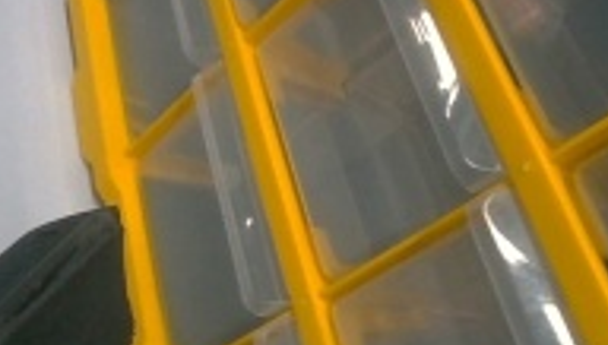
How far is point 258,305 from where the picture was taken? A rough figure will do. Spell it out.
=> twenty-six centimetres
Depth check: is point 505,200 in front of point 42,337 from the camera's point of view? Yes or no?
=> no
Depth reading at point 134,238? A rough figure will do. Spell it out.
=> thirty-three centimetres
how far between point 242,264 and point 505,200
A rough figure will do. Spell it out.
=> eleven centimetres
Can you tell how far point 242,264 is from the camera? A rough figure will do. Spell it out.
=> twenty-seven centimetres
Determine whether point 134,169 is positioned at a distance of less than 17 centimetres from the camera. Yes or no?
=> no
